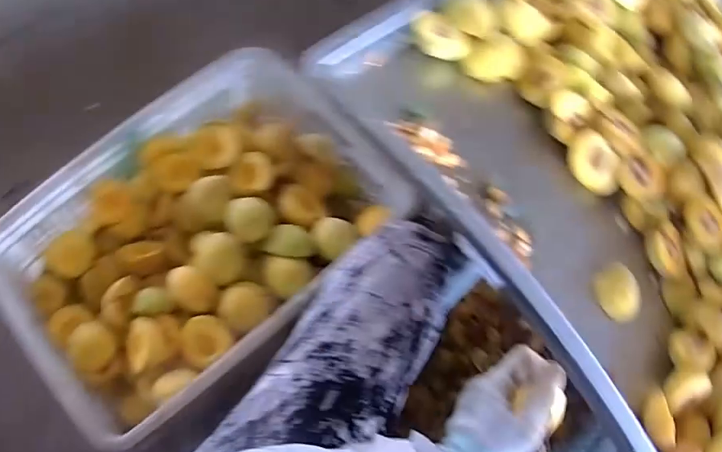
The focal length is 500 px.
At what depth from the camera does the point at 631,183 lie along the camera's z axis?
0.537m

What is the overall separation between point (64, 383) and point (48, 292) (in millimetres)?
165

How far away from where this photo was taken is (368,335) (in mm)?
460

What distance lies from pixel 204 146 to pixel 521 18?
1.566 feet

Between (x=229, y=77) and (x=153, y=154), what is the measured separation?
0.168 metres

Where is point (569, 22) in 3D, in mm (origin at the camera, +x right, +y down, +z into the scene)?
(313, -287, 617)

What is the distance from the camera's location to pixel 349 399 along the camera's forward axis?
440mm

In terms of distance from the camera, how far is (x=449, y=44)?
22.14 inches

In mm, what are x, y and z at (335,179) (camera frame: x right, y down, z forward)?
(-34, -65, 691)

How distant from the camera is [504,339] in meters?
0.750

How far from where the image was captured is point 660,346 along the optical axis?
519mm

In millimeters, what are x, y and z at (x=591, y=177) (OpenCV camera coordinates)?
(284, -63, 551)

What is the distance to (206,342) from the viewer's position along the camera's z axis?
579mm

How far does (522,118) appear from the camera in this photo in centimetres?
59.8

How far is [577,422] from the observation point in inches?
26.92
